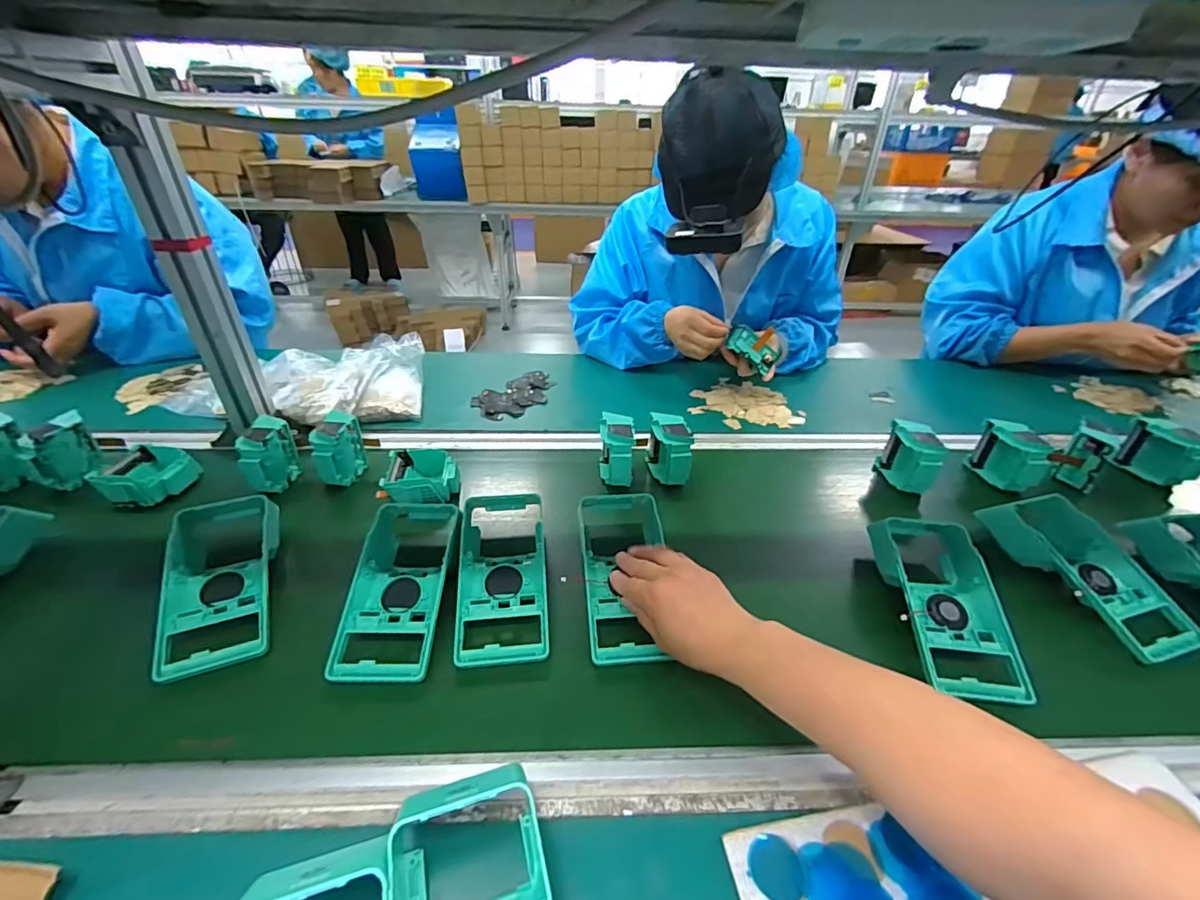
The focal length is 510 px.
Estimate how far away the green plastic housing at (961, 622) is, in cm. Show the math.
Edge pixels: (910, 518), (993, 703)
True size ≈ 19.2 cm
Size in pixels = √((993 − 910)² + (703 − 518)²) = 203 px
Distance from the camera = focal length × true size / size in pixels = 510 × 19.2 / 203 = 48.2 cm
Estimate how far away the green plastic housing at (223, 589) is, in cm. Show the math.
Edge pixels: (226, 500), (208, 672)
True size ≈ 16.0 cm
Size in pixels = √((226 − 208)² + (672 − 500)²) = 173 px
Distance from the camera = focal length × true size / size in pixels = 510 × 16.0 / 173 = 47.2 cm
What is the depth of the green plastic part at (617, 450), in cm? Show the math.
Edge pixels: (618, 414), (617, 487)
True size ≈ 9.3 cm
Size in pixels = √((618 − 617)² + (487 − 414)²) = 73 px
Distance from the camera = focal length × true size / size in pixels = 510 × 9.3 / 73 = 65.0 cm
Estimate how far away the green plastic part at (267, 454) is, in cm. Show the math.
Edge pixels: (268, 415), (268, 494)
True size ≈ 9.5 cm
Size in pixels = 494 − 415 = 79 px
Distance from the camera = focal length × true size / size in pixels = 510 × 9.5 / 79 = 61.3 cm
